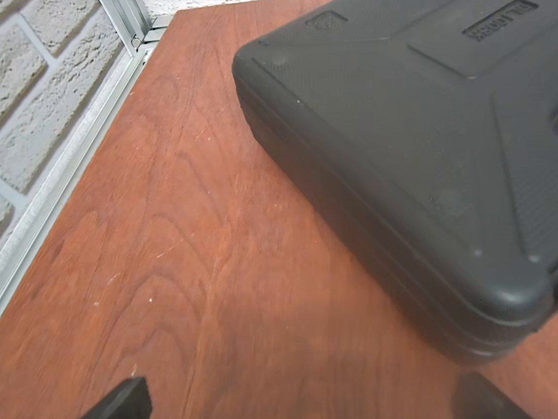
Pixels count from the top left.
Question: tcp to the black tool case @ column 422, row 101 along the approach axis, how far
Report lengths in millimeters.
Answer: 85

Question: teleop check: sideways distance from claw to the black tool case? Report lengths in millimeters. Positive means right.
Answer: 52

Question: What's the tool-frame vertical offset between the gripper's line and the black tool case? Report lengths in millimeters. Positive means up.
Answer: 58

